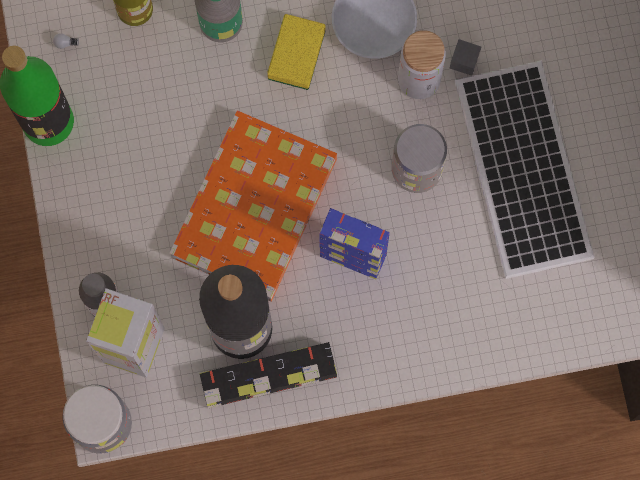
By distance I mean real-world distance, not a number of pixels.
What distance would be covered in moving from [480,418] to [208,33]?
3.640 feet

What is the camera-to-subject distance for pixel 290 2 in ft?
9.034

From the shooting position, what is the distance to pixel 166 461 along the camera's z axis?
3.485 metres

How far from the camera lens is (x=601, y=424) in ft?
11.469

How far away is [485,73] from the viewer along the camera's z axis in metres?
2.715

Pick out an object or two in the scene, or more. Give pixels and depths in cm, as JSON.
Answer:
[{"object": "jar", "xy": [97, 419], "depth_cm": 251.3}, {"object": "box", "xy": [353, 243], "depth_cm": 251.6}]

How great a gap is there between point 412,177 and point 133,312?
44.1 centimetres

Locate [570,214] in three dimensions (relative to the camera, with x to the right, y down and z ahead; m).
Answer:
(0.357, -0.036, 2.665)

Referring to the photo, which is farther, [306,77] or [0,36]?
[0,36]

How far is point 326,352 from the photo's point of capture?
8.534 ft

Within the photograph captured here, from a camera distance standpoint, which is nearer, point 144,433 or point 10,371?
point 144,433

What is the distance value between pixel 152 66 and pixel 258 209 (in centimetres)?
27.5

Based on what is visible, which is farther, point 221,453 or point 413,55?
point 221,453

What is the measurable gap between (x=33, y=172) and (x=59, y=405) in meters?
0.909

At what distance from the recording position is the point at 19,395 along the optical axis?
3.513m

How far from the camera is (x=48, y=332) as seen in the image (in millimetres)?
3538

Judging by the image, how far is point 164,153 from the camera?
270.5cm

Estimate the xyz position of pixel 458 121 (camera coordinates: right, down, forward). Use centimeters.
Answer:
(20.1, -17.2, 271.3)
